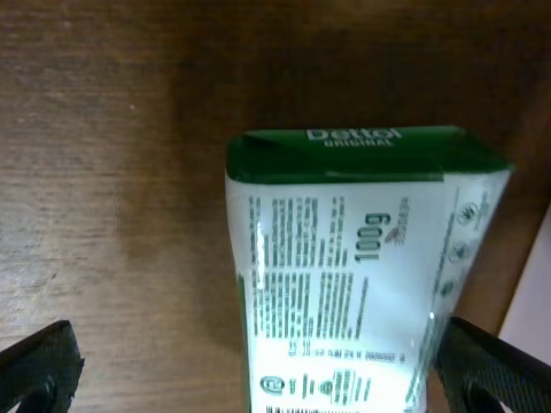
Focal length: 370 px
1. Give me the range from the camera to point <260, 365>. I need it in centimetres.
9.2 cm.
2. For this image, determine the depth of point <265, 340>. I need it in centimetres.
8.7 cm.
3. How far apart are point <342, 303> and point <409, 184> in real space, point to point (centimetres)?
3.0 cm.
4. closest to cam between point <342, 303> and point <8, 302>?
Point <342, 303>.
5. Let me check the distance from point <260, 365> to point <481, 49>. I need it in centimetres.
9.1 cm.
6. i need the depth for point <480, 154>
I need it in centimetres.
7.5 cm.
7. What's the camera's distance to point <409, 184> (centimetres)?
6.8 cm.
